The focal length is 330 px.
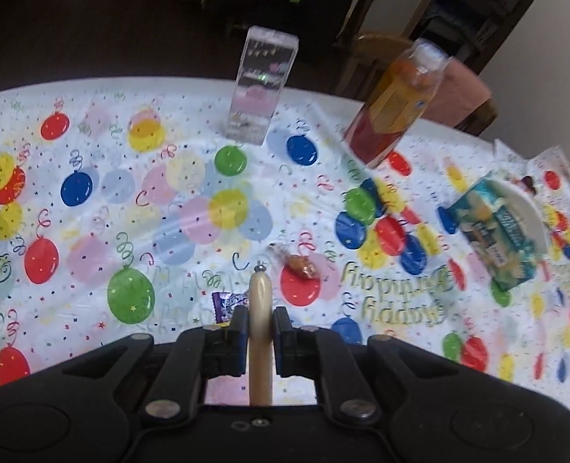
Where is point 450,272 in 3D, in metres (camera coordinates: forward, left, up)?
(0.374, -0.207, -0.050)

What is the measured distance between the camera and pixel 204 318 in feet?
0.947

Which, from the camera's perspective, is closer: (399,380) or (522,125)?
(399,380)

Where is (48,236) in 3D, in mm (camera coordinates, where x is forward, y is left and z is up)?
(271, 237, -5)

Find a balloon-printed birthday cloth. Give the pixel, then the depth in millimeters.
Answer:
(189,219), 329 millimeters

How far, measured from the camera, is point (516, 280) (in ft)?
1.272

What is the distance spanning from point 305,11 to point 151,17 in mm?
980

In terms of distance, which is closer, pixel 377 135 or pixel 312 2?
pixel 377 135

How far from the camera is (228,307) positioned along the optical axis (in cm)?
29.3

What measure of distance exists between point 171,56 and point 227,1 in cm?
41.7

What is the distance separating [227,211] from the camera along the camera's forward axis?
0.346m

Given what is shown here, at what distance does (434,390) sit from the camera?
0.062m

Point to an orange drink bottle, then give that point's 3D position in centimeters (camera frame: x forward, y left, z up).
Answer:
[395, 105], at (35.2, -13.1, 14.6)

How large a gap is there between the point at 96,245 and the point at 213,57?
1.616 metres

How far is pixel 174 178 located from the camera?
0.346m

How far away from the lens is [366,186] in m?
0.411

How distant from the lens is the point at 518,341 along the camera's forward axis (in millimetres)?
385

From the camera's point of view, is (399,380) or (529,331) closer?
(399,380)

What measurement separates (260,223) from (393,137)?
0.654 ft

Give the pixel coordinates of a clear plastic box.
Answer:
[262, 88]
